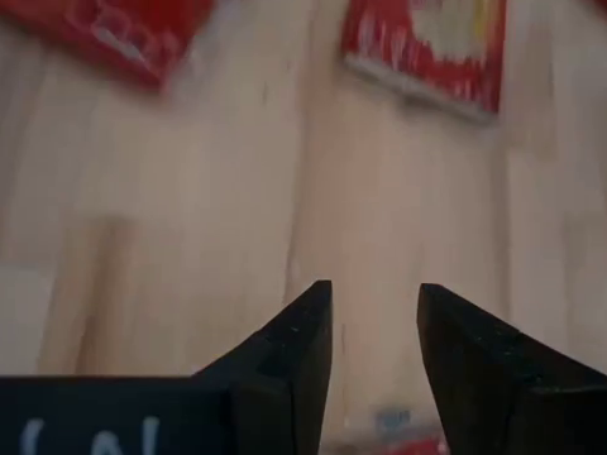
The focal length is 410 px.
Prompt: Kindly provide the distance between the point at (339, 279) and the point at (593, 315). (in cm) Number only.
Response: 18.5

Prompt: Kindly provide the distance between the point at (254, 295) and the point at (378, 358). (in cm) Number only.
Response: 7.0

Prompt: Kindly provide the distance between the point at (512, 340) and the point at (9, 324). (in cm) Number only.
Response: 17.2

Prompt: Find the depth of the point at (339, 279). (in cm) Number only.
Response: 20.3

